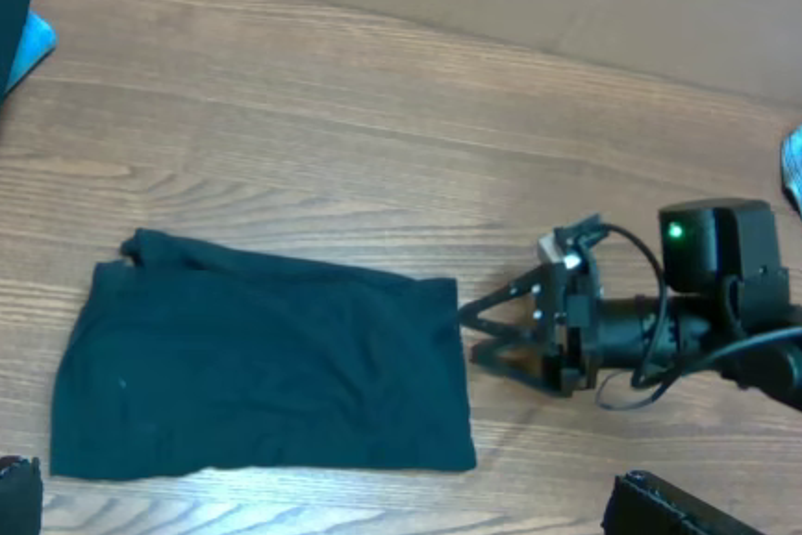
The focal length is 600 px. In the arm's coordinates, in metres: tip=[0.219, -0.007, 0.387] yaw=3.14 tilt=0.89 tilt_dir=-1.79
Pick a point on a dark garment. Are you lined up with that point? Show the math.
Dark garment: at (254, 360)
Where the gripper would land if lowered straight down: (189, 525)
Offset right in the picture ~ 0.041 m
Offset up in the picture ~ 0.128 m
Picture right, in the arm's axes = (cos(yaw), sin(yaw)) = (cos(3.14), sin(3.14)) = (-1.000, 0.002)
Picture up, in the arm's axes = (-sin(yaw), cos(yaw)) = (-0.002, -1.000)
Move = offset right * picture right + offset up * picture up = 0.041 * (-1.000, 0.002) + 0.128 * (-0.002, -1.000) = (-0.041, -0.128) m
Goal = tip + move = (0.219, -0.007) + (-0.041, -0.128) = (0.178, -0.135) m
Length of the move = sqrt((-0.041)**2 + (-0.128)**2) = 0.134 m
Lined up (within 0.02 m)? 0.134 >= 0.02, so no
